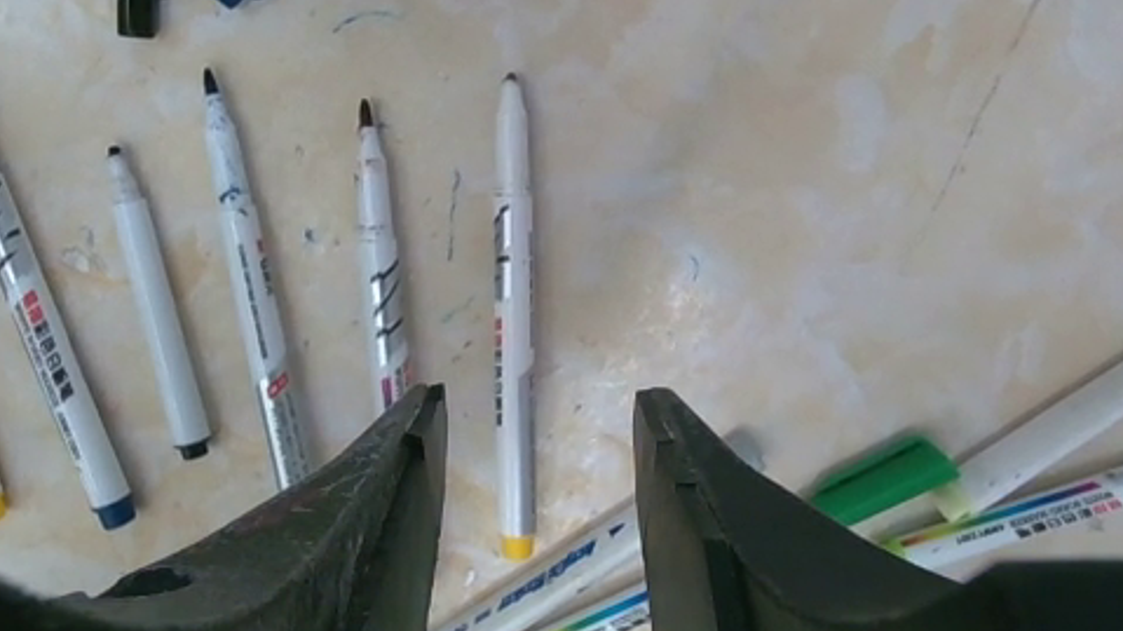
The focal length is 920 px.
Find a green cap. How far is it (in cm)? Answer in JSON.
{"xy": [908, 467], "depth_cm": 25.0}
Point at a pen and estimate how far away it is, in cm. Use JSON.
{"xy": [12, 256], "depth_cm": 23.7}
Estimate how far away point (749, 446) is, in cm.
25.6
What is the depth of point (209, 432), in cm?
25.0
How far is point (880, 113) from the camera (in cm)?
24.3
